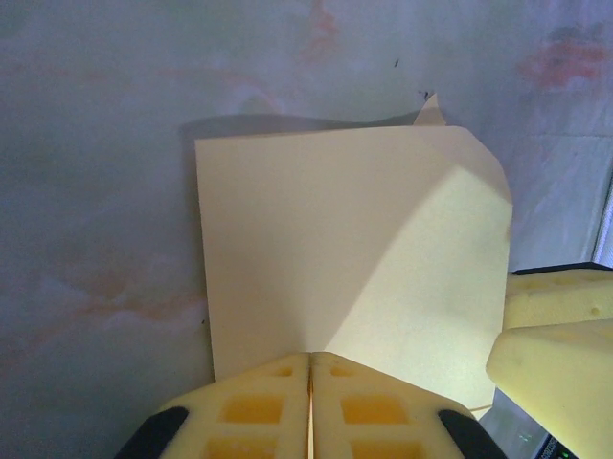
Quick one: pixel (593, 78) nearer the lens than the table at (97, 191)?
Nope
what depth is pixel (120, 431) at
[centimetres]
6.6 cm
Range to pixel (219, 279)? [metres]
0.072 m
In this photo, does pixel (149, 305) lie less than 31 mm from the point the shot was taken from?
Nope
